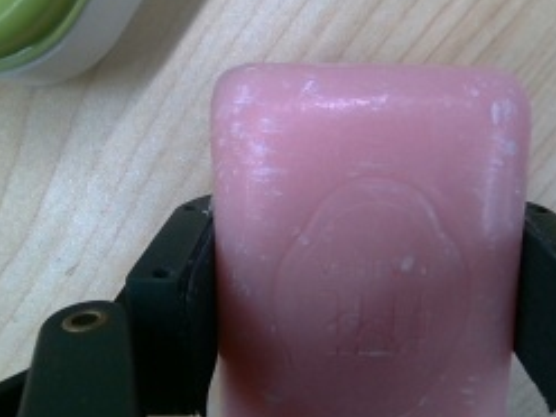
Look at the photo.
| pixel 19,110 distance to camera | 11.4 cm |
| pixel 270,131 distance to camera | 6.5 cm |
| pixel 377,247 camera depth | 6.7 cm |
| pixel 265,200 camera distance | 6.7 cm |
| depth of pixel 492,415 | 7.3 cm |
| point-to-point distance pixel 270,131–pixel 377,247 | 2.2 cm |
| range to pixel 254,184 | 6.7 cm |
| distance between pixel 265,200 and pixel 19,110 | 7.7 cm |
